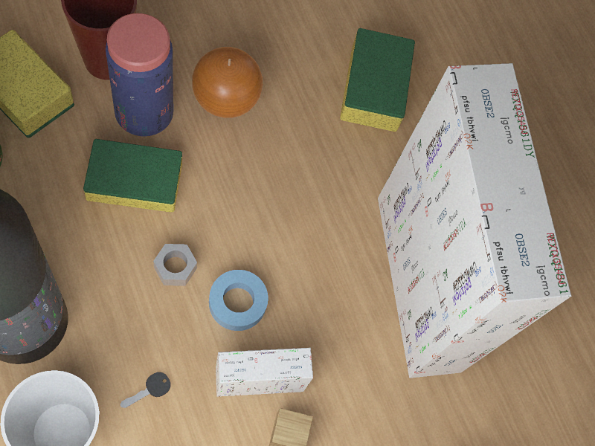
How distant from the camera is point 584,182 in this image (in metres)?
0.994

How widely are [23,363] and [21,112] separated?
0.854 ft

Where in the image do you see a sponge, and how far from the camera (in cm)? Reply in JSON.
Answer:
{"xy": [30, 87], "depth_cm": 90.6}

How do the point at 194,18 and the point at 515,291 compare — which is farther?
the point at 194,18

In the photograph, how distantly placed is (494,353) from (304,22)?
445mm

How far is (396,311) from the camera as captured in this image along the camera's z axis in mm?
905

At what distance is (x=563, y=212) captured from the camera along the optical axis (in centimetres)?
97.5

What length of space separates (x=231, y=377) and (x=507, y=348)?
1.008ft

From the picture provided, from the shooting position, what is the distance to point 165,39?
823 millimetres

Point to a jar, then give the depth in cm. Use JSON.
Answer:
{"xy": [140, 73], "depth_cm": 82.4}

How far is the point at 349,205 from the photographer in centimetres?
94.4

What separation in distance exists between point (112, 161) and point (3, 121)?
0.138m

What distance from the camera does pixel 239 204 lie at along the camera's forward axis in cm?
92.8

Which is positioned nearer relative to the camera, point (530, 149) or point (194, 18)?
point (530, 149)

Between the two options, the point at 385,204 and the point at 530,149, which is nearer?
the point at 530,149

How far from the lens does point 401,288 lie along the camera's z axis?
0.885 m

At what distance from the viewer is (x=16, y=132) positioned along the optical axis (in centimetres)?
92.6

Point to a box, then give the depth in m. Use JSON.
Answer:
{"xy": [263, 372], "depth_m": 0.792}

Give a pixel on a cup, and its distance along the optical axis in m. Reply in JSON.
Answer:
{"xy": [94, 37], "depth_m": 0.870}

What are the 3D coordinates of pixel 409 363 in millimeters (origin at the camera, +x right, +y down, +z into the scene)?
(115, 143, 875)

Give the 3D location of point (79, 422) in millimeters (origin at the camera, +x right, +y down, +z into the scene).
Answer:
(-208, 191, 819)
